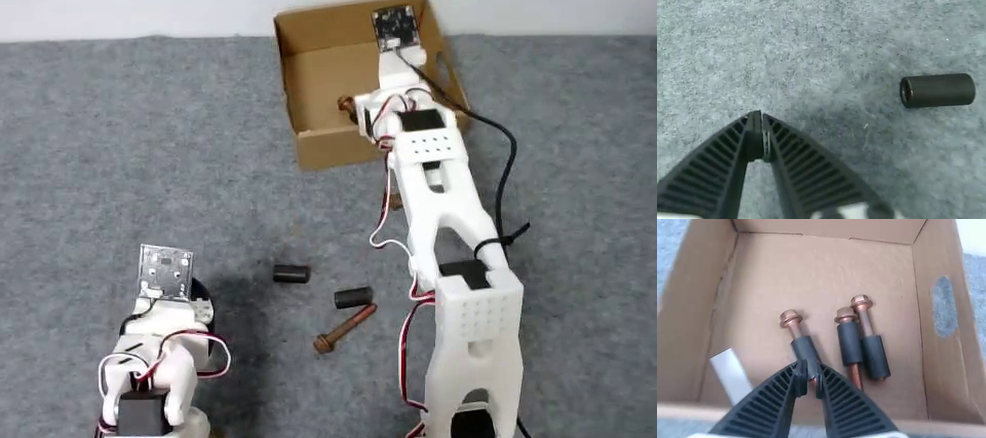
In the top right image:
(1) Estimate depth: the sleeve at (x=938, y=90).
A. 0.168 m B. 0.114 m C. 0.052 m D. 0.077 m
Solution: A
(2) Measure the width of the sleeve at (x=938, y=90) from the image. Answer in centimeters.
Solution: 1.7 cm
